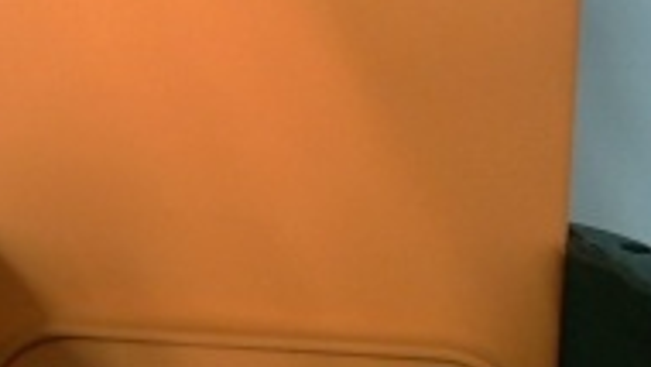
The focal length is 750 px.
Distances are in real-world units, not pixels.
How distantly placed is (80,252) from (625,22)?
13.9 cm

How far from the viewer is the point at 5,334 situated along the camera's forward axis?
0.240 ft

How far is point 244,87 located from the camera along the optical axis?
0.079 m

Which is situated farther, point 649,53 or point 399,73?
point 649,53

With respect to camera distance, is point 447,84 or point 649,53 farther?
point 649,53

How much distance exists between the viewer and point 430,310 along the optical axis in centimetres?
7.9

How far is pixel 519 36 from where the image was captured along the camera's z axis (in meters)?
0.083

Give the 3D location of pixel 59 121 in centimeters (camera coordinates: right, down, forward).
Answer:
(-2.8, -0.7, 7.6)

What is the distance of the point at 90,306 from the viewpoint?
74 millimetres

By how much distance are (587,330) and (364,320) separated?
0.022 m

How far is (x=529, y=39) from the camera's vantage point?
0.083 m

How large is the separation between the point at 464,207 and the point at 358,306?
0.015m

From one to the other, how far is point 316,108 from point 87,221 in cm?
2.7

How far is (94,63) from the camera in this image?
77mm

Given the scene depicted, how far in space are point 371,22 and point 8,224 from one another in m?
0.044

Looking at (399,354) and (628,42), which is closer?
(399,354)

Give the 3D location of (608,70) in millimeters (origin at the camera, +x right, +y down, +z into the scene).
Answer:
(58, -24, 172)

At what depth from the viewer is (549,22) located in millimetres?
84

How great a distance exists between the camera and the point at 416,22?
0.081 meters

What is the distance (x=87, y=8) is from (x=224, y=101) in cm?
1.8

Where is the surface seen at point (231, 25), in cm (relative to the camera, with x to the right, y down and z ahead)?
(-1.0, -1.7, 7.9)
